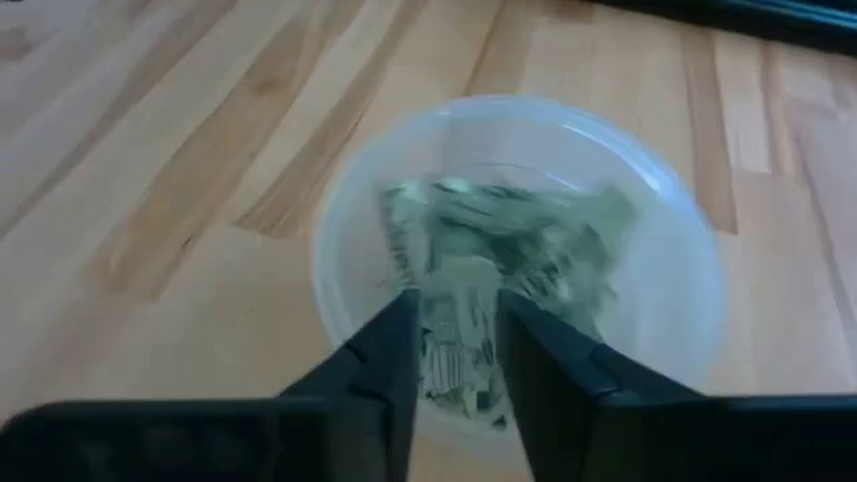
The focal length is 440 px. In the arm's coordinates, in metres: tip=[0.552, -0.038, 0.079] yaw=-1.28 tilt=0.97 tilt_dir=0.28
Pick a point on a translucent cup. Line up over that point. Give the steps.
Translucent cup: pixel (528, 142)
Where the gripper would land: (455, 365)
Offset right in the picture ≈ 0.026 m
Offset up in the picture ≈ 0.069 m
Picture right, in the arm's axes = (cos(yaw), sin(yaw)) = (cos(-1.28), sin(-1.28)) = (0.287, -0.958)
Picture up, in the arm's axes = (-sin(yaw), cos(yaw)) = (0.958, 0.287)
Move = offset right × picture right + offset up × picture up = 0.026 × (0.287, -0.958) + 0.069 × (0.958, 0.287) = (0.074, -0.005) m
New position = tip + move = (0.552, -0.038) + (0.074, -0.005) = (0.626, -0.043) m
Distance to move = √(0.074² + (-0.005)²) = 0.074 m
Lined up to begin with (within 0.02 m)? 0.074 ≥ 0.02, so no
